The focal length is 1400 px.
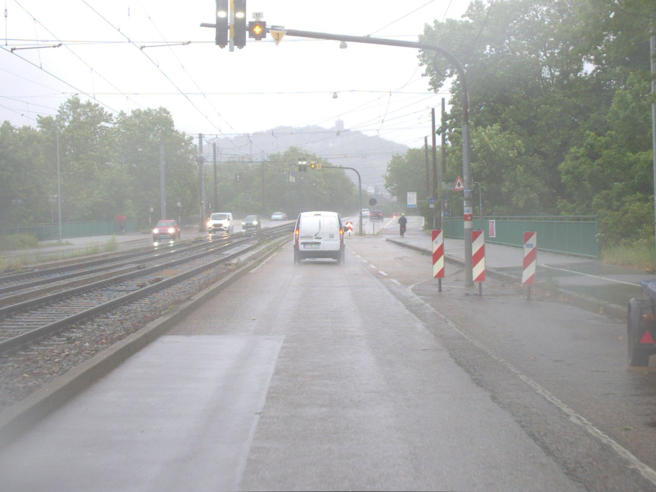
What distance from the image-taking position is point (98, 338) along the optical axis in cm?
1722

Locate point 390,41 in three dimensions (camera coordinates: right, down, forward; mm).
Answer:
(1398, -4549, 31383)

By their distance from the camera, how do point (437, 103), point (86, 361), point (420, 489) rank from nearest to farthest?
1. point (420, 489)
2. point (86, 361)
3. point (437, 103)

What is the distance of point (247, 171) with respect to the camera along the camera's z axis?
31.5 meters

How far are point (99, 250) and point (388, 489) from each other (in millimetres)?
53983

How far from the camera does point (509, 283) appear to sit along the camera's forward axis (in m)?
31.6

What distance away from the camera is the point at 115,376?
519 inches

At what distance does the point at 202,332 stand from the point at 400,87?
10736mm

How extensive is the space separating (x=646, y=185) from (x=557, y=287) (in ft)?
59.3

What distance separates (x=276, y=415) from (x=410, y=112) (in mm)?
17518

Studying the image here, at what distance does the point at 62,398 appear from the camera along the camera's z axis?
11.0 m

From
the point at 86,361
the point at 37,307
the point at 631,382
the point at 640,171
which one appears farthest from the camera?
the point at 640,171

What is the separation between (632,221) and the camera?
43.8 m

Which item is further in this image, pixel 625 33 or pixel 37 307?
pixel 625 33

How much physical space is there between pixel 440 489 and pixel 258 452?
1617mm

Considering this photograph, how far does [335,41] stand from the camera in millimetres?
31174

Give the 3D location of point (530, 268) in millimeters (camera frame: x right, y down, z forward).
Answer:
(3919, 428, 27105)

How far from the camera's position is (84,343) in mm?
16350

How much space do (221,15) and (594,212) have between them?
2083cm

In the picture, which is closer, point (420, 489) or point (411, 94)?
point (420, 489)

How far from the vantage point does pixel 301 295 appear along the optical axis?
2643 cm

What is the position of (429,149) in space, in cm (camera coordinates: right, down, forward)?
(199, -189, 2757)

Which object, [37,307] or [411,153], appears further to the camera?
[411,153]
